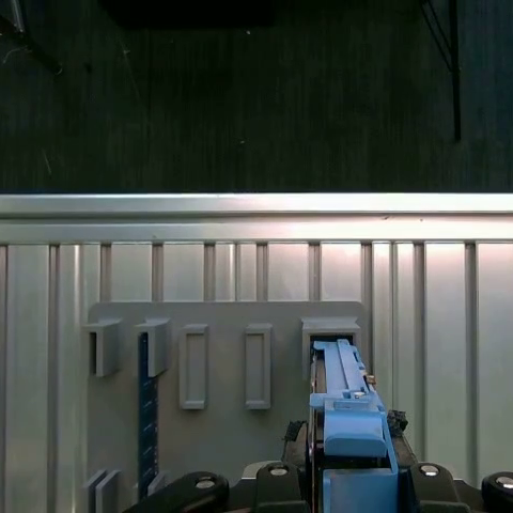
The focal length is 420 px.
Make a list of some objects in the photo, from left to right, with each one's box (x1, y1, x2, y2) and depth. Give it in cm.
gray plastic mounting plate: [83, 301, 369, 504]; 30.7 cm
blue circuit board: [138, 333, 158, 500]; 29.2 cm

